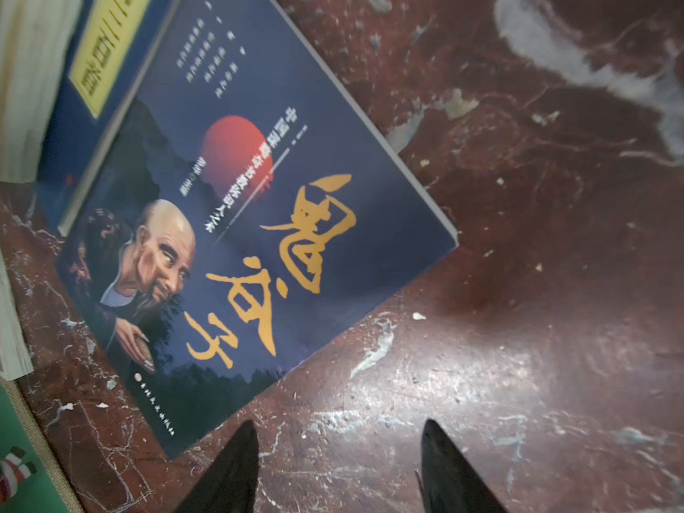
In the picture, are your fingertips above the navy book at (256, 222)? no
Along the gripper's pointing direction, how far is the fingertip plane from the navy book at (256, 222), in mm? 63
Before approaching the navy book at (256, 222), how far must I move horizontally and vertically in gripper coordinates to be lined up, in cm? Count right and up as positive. (-3.6, 4.4)
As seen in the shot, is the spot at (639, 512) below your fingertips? yes
